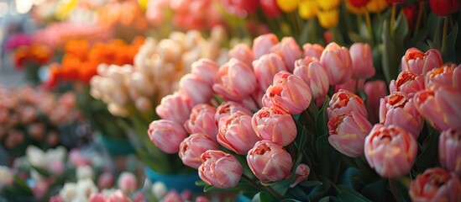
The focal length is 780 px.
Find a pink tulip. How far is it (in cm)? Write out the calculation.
Pixel: (390, 151)
Endpoints: (371, 130), (409, 171)
Apparent size = √((409 - 371)² + (171 - 130)²) = 56 px
Real size ≈ 5.4 cm
Depth = focal length · real size / apparent size = 780 · 5.4 / 56 = 75.2 cm
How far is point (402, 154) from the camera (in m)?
0.755
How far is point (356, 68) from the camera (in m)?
1.014
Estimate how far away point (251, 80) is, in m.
0.976
